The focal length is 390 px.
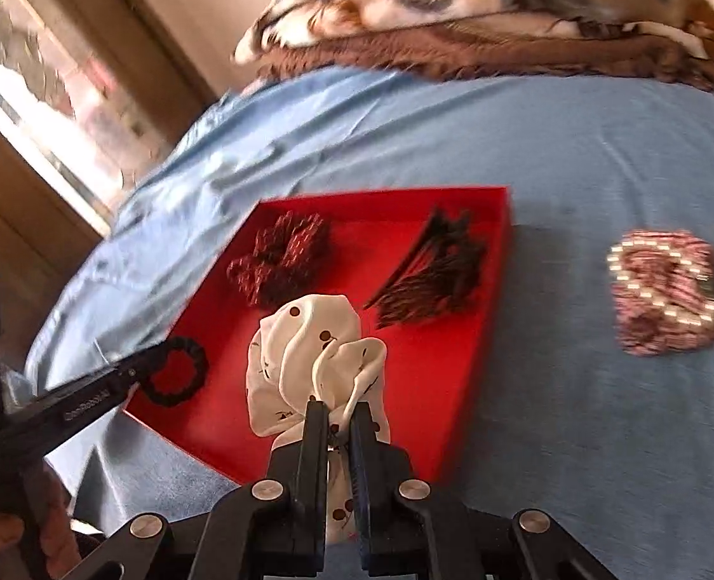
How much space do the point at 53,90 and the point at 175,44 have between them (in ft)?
1.377

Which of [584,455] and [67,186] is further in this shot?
[67,186]

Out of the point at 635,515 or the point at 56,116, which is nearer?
the point at 635,515

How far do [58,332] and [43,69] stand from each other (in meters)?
0.810

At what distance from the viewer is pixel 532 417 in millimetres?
184

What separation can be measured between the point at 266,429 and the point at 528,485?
0.130 m

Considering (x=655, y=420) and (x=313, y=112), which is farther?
(x=313, y=112)

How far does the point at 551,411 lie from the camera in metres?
0.181

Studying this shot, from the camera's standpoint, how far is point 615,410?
165 millimetres

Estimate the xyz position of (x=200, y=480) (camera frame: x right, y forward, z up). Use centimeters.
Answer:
(-10.5, 22.7, -12.9)

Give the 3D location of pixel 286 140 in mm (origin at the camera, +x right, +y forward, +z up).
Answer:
(-97, 513, 210)

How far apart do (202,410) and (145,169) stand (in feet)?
3.326

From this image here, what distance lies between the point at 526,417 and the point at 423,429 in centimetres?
5.8

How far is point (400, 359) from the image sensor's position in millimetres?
236

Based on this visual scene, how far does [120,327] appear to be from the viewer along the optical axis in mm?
379

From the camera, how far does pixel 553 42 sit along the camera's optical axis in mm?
362

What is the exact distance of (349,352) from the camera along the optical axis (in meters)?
0.122

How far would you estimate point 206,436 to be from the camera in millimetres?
251

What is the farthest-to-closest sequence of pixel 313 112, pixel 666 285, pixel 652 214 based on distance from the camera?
1. pixel 313 112
2. pixel 652 214
3. pixel 666 285

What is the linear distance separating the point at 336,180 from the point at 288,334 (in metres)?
0.295

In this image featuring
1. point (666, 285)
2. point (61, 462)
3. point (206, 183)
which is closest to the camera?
point (666, 285)

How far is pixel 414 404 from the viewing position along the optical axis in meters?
0.215

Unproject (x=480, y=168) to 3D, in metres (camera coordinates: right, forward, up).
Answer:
(0.112, 0.327, 0.109)
